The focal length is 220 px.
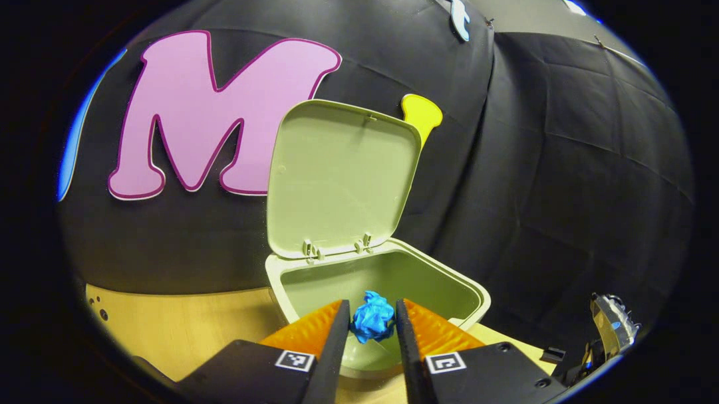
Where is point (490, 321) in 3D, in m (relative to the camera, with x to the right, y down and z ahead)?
(0.498, 0.525, 0.581)

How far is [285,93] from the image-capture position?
0.277 m

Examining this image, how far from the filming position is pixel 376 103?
14.59 inches

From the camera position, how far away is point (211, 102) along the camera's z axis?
216mm

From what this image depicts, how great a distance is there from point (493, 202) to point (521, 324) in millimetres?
550

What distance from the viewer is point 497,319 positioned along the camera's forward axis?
22.16 inches

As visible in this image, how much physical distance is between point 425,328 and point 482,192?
62.3 cm

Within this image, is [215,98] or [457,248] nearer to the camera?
[215,98]

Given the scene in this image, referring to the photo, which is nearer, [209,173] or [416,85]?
[209,173]

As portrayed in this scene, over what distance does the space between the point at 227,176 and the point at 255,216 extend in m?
0.100

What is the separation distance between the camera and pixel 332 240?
25.4cm

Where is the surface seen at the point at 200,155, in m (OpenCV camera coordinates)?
(-0.235, -0.078, 0.243)

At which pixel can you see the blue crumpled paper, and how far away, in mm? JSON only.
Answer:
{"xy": [373, 317], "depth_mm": 107}

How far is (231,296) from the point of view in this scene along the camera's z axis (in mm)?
427

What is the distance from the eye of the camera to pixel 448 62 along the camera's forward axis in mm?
385

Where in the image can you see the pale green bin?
(477,292)

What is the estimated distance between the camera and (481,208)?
0.595m

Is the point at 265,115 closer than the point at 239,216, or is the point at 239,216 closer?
the point at 265,115

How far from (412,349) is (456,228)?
2.151 ft
